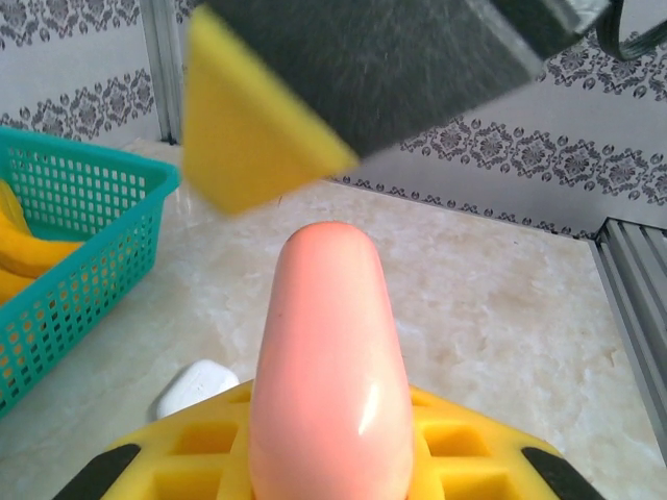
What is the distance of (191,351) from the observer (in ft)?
1.16

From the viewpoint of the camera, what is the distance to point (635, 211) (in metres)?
0.58

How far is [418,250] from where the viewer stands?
500 mm

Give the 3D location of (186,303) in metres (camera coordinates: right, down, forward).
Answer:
(-0.137, 0.049, 0.399)

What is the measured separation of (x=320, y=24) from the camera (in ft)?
0.21

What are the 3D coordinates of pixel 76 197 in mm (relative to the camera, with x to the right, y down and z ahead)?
(-266, -60, 432)

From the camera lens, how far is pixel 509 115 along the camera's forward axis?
56.4 cm

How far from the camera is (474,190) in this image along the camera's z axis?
640mm

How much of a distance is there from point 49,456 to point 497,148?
0.61 metres

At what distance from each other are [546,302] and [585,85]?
291 millimetres

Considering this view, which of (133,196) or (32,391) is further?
(133,196)

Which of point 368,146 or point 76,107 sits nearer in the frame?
point 368,146

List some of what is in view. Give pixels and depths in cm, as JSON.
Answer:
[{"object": "pink case", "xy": [328, 365], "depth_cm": 5.1}]

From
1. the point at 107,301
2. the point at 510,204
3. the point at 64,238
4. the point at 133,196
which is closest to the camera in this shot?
the point at 107,301

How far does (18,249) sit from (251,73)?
378 millimetres

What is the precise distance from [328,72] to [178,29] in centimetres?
70.0

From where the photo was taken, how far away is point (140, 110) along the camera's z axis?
0.67 m

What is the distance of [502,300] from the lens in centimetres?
44.0
